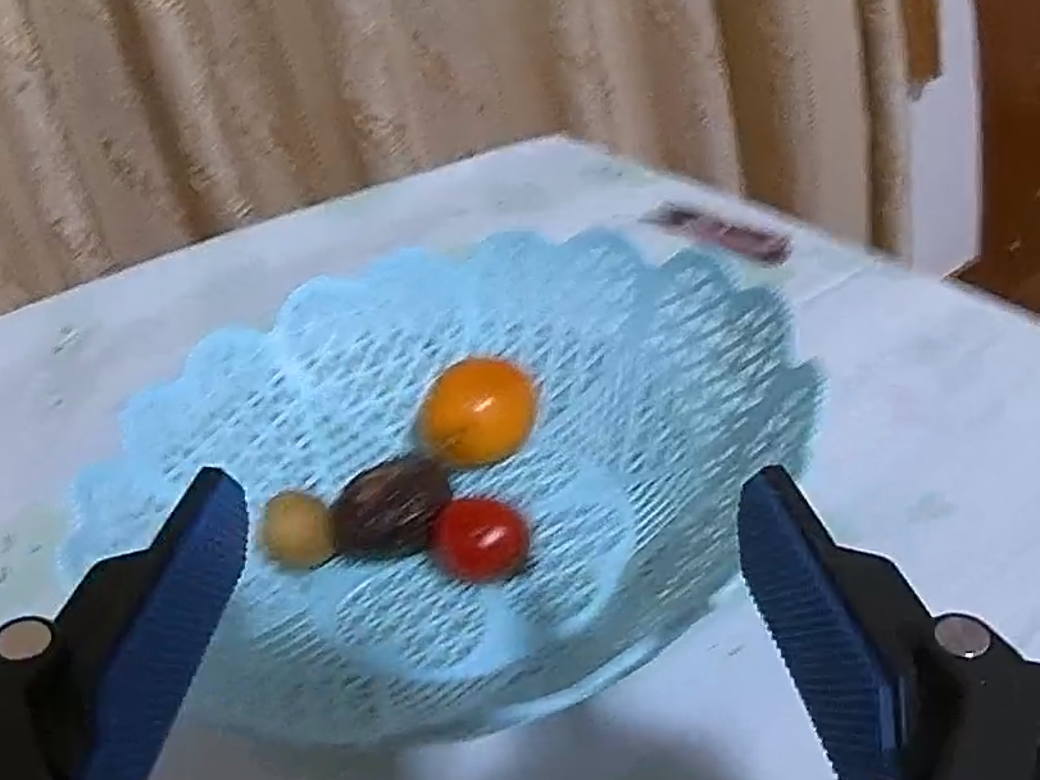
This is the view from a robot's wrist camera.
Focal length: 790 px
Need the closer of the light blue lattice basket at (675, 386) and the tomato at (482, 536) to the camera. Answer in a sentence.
Comparing how far the light blue lattice basket at (675, 386) and the tomato at (482, 536) are from the camera, the nearer is the tomato.
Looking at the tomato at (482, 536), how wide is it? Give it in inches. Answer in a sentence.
To fit around the tomato at (482, 536), the fingers should spread 1in.
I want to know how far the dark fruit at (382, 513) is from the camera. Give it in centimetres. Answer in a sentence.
The dark fruit at (382, 513) lies at roughly 22cm from the camera.
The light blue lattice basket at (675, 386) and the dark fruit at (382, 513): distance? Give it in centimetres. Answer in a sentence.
A straight line from the light blue lattice basket at (675, 386) to the dark fruit at (382, 513) would be 10cm long.
